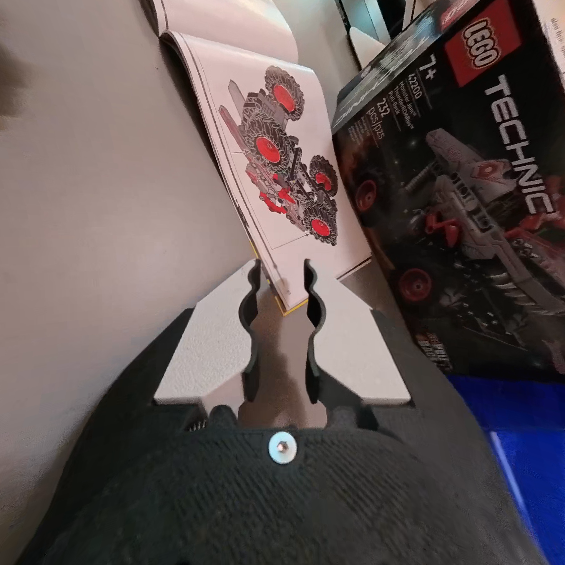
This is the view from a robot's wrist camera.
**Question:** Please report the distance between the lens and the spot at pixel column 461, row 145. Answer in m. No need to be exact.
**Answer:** 0.17

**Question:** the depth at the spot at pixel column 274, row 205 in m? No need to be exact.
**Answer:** 0.18

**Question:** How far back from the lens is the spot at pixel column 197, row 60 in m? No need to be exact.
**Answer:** 0.15

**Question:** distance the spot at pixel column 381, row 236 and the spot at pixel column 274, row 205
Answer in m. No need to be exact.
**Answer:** 0.12

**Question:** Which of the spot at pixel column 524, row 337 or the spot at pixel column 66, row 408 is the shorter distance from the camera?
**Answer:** spot at pixel column 66, row 408

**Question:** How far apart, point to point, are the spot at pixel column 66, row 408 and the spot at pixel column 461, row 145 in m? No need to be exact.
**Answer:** 0.27

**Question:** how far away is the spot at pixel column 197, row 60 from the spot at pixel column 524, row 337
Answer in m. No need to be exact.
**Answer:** 0.30

